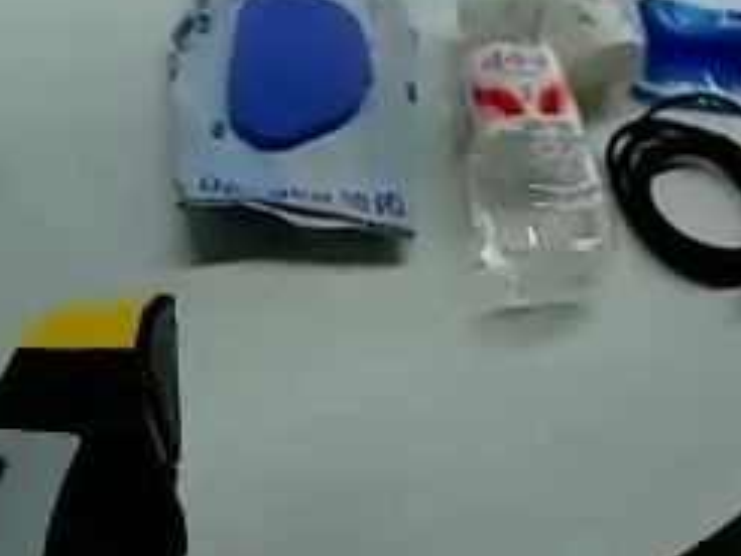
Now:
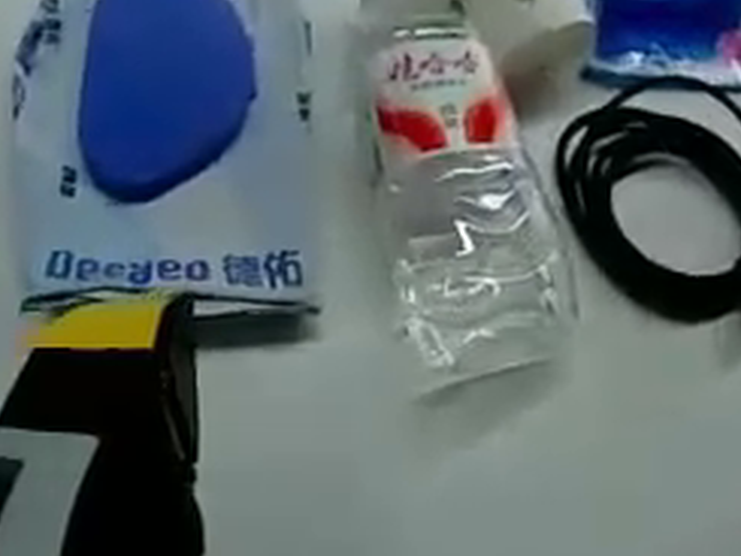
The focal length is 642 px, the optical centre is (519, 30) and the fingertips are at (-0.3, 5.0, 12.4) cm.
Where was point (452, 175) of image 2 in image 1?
[529, 142]
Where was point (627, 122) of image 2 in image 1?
[665, 131]
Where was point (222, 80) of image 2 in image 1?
[344, 68]
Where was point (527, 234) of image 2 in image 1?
[587, 196]
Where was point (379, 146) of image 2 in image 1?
[471, 119]
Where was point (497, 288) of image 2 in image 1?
[558, 239]
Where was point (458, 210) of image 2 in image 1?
[532, 171]
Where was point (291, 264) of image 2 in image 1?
[396, 201]
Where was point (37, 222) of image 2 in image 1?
[191, 153]
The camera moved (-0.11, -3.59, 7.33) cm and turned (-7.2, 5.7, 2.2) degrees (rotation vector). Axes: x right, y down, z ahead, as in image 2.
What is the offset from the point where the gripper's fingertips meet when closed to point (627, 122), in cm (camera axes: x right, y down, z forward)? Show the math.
Same point in image 1: (665, 131)
Lens distortion: small
With the camera's turn undone = (665, 131) rotated by (7.2, -5.7, -2.2) degrees = (600, 44)
Parallax in y = 44 − 122 = -78 px
Pixels from centre = 44 − 30 = 14 px
Depth = (focal length × move down − pixels from centre × move ahead) ÷ parallax = (642 × (-3.59) − 14 × 7.33) ÷ (-78) = (-2304.78 − 102.62) ÷ (-78) = -2407.4 ÷ (-78) = 30.9 cm
Right of the camera = (x − centre x) × depth ÷ focal length = (627 − 519) × 30.9 ÷ 642 = 5.2 cm
Down from the camera = (y − centre y) × depth ÷ focal length = (122 − 30) × 30.9 ÷ 642 = 4.4 cm
Offset = (right, down, depth) − fingertips = (5.2, 4.4, 30.9) − (-0.3, 5.0, 12.4) = (5.5, -0.6, 18.5) cm
Between the fingers? no
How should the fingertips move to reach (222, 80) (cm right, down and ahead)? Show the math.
Same point in image 1: (344, 68)
Lens distortion: large, but it mostly cancels out here
With the camera's turn undone = (344, 68) rotated by (7.2, -5.7, -2.2) degrees = (273, -5)
Parallax in y = -5 − 80 = -85 px
Pixels from centre = -5 − 30 = -35 px
Depth = (focal length × move down − pixels from centre × move ahead) ÷ parallax = (642 × (-3.59) − (-35) × 7.33) ÷ (-85) = (-2304.78 − (-256.55)) ÷ (-85) = -2048.23 ÷ (-85) = 24.1 cm
Right of the camera ≈ -12.2 cm
Down from the camera ≈ 2.0 cm
Offset = (right, down, depth) − fingertips = (-12.2, 2.0, 24.1) − (-0.3, 5.0, 12.4) = (-11.9, -3.0, 11.7) cm
Between the fingers? no
